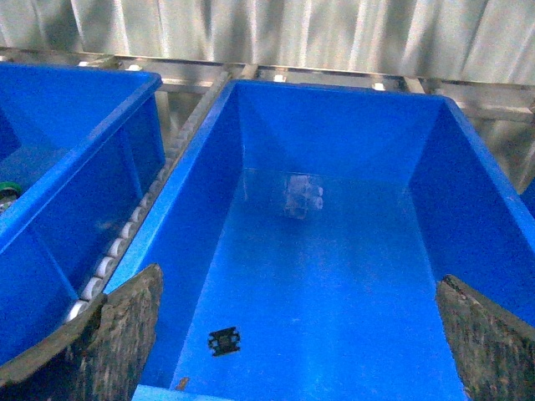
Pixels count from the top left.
how much further forward from fingertips to the blue bin at <82, 150>
1. 468 millimetres 2. 1363 millimetres 3. 799 millimetres 4. 275 millimetres
-> 4
